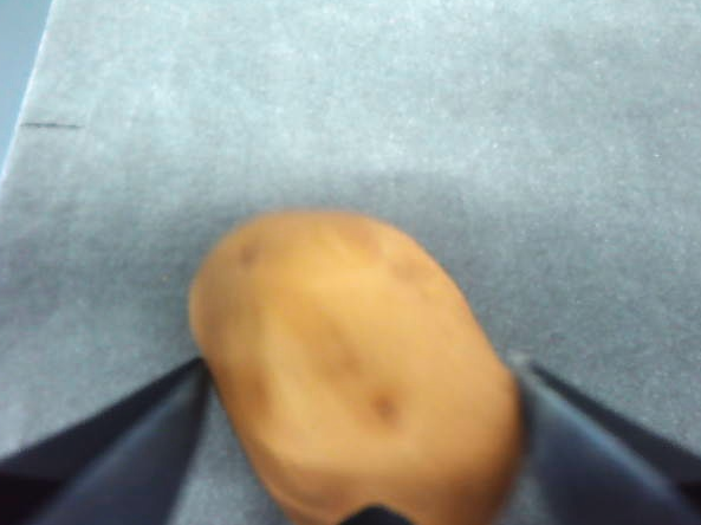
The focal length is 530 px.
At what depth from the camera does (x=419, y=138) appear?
180 mm

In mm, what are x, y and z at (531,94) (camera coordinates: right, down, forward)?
(64, -60, 189)

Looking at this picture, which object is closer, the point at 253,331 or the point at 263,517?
the point at 253,331

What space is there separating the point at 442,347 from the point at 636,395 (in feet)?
0.25

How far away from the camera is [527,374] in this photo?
0.12 meters

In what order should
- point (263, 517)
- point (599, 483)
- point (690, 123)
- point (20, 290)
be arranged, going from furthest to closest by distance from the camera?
point (690, 123)
point (20, 290)
point (263, 517)
point (599, 483)

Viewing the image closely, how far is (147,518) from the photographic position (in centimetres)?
10.1

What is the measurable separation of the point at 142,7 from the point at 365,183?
10.9 centimetres

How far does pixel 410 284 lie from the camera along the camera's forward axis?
0.11m

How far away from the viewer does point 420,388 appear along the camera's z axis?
0.10 metres

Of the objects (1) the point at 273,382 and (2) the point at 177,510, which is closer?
(1) the point at 273,382

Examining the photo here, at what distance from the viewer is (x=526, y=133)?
182 millimetres

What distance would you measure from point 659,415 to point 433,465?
0.287 feet

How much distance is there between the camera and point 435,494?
9.6cm

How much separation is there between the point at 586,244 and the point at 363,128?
0.08 m

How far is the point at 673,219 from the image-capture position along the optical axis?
0.561ft

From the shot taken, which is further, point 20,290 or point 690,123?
point 690,123

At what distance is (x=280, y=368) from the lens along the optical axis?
0.335ft

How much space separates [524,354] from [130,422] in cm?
10.5

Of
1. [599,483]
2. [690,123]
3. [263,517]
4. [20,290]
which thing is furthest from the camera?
[690,123]

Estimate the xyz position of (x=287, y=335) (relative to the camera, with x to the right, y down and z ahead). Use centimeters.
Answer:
(-1.2, 1.4, 10.4)

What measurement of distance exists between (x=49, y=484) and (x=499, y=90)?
175mm

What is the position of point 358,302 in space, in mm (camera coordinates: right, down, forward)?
(2, 8, 108)
